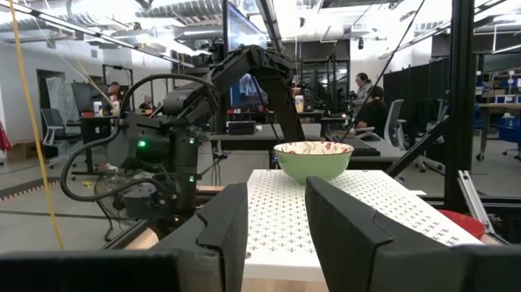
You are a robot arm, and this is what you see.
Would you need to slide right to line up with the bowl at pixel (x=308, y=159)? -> Yes
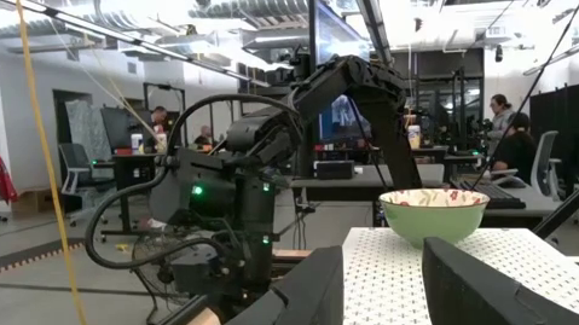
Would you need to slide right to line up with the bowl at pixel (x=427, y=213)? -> Yes
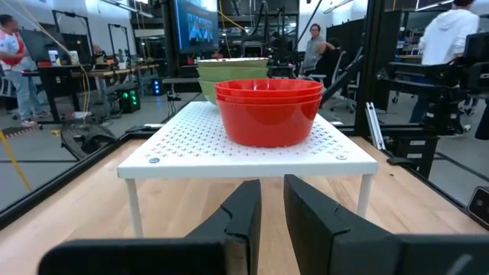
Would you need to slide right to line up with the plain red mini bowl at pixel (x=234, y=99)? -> No
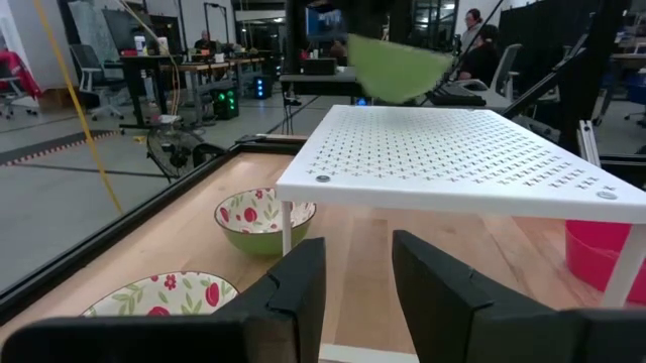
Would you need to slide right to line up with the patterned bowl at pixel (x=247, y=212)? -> No
